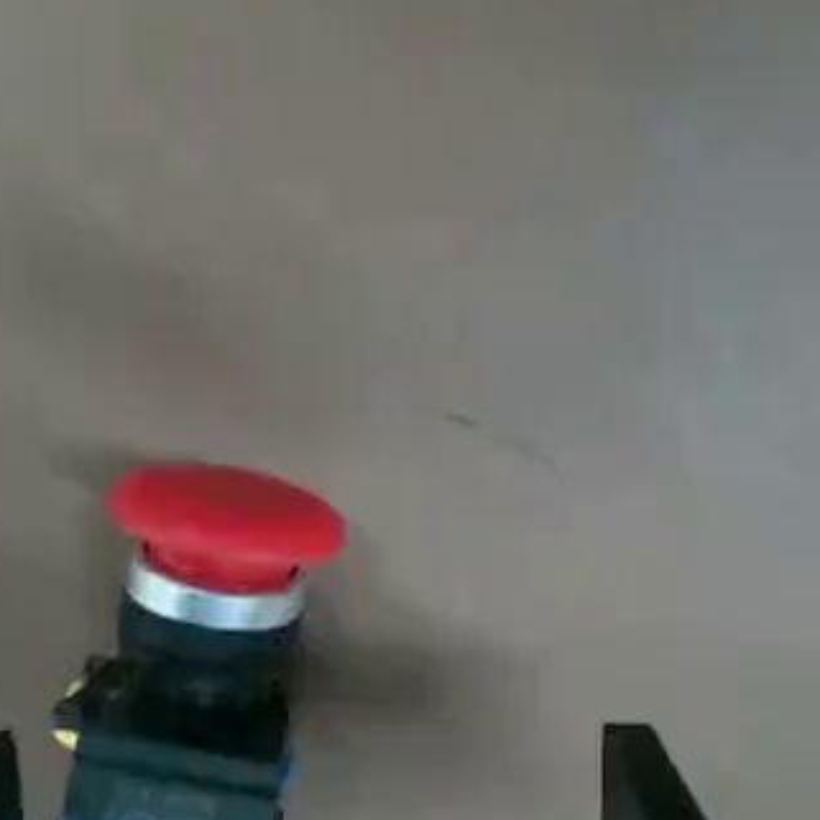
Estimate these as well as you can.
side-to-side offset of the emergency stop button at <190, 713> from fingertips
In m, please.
That's 0.019 m to the left.

